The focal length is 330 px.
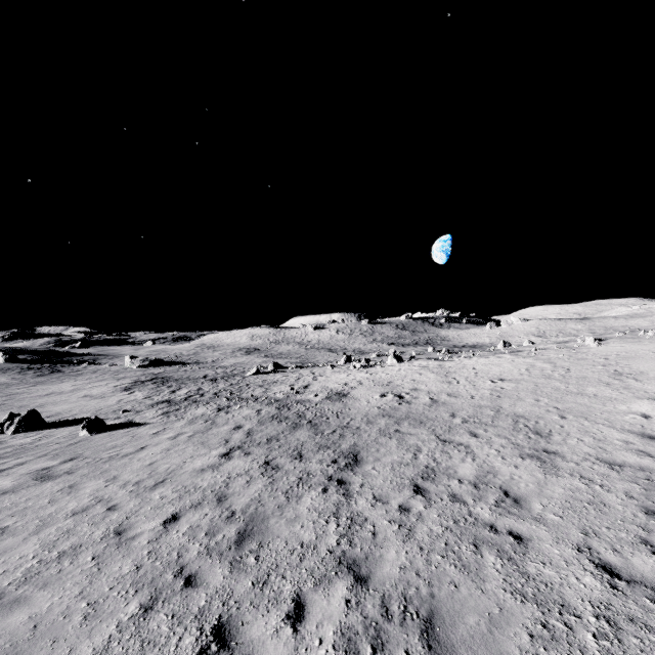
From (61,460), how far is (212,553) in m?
10.2

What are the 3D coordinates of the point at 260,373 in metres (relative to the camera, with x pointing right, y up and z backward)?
(-8.95, -6.08, -43.72)

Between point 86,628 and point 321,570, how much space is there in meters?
3.51

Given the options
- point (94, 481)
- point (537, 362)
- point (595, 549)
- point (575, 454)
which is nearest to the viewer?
point (595, 549)

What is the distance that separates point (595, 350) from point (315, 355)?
52213 mm

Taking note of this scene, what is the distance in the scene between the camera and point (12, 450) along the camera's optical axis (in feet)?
48.5

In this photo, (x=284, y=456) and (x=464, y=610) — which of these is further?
(x=284, y=456)

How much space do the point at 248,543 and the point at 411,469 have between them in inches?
186

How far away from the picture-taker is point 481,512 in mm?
6832

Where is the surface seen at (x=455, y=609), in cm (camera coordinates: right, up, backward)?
(181, -398, -462)

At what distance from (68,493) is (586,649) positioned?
11.8 meters

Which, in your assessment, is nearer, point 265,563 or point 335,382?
point 265,563

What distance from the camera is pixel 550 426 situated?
10.8 meters

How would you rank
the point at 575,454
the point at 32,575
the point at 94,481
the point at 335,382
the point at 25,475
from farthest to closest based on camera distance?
the point at 335,382
the point at 25,475
the point at 94,481
the point at 575,454
the point at 32,575

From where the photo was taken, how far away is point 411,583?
16.8 ft

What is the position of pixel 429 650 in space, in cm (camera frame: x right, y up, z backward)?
(127, -402, -408)

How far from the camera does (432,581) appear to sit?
5141mm

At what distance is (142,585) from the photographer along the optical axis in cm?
552

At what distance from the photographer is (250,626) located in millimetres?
4617

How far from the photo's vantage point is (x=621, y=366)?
15562mm

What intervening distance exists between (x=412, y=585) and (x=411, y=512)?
2.01 metres

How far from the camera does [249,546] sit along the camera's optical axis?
636 centimetres

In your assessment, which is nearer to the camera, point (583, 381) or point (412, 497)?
point (412, 497)
